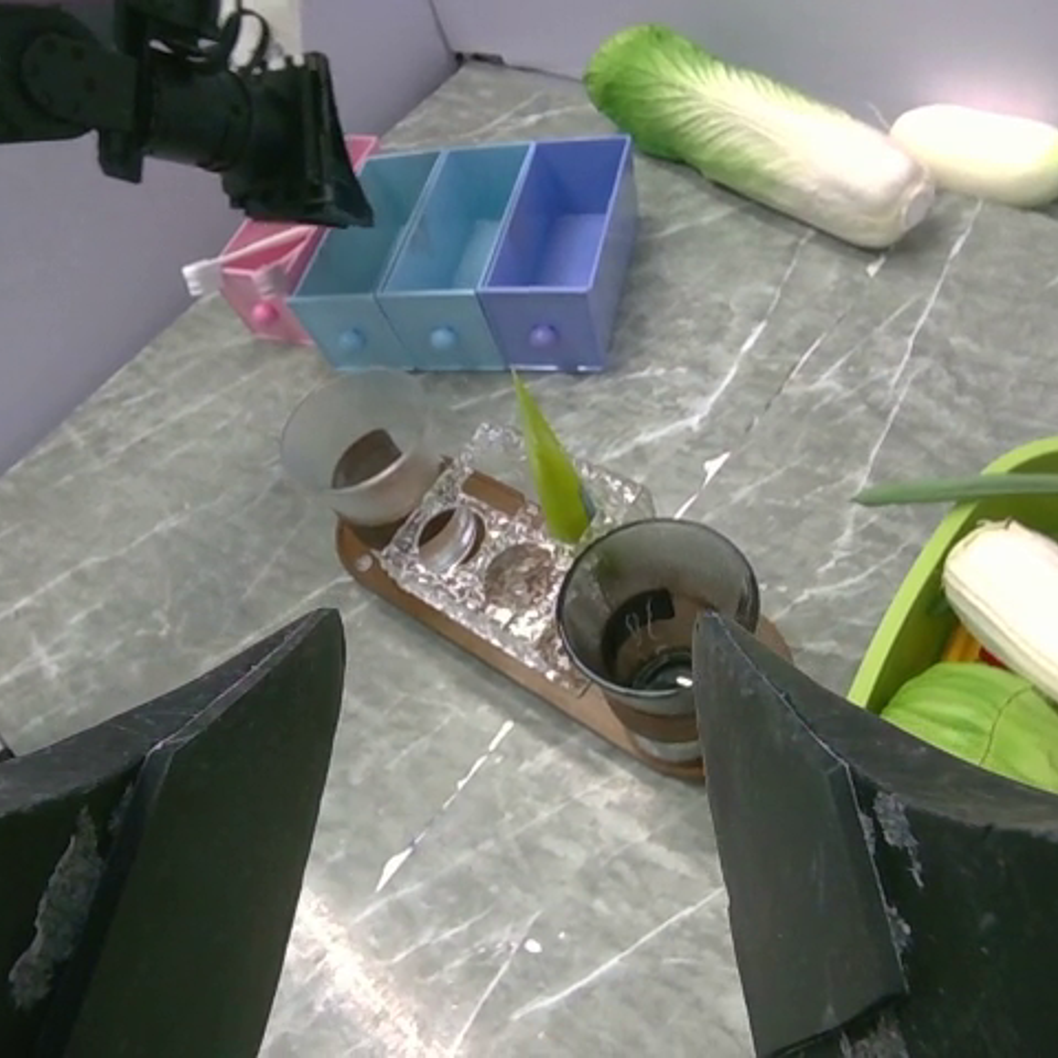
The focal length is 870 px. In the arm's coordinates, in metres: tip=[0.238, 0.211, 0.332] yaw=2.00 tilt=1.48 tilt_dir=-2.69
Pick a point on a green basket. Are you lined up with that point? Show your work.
Green basket: at (918, 627)
Spot straight below the gripper: (715, 940)
Offset right in the image ≈ 0.111 m
Offset up in the image ≈ 0.117 m
Image right, in the arm's axes = (cos(yaw), sin(yaw)) = (cos(2.00), sin(2.00)) = (-0.416, 0.909)
Image up, in the arm's axes = (-sin(yaw), cos(yaw)) = (-0.909, -0.416)
Move = offset right × image right + offset up × image up = 0.111 × (-0.416, 0.909) + 0.117 × (-0.909, -0.416) = (-0.153, 0.052) m
Goal = tip + move = (0.238, 0.211) + (-0.153, 0.052) = (0.085, 0.263) m
Length of the move = √((-0.153)² + 0.052²) = 0.162 m
Lined up (within 0.02 m)? 0.162 ≥ 0.02, so no
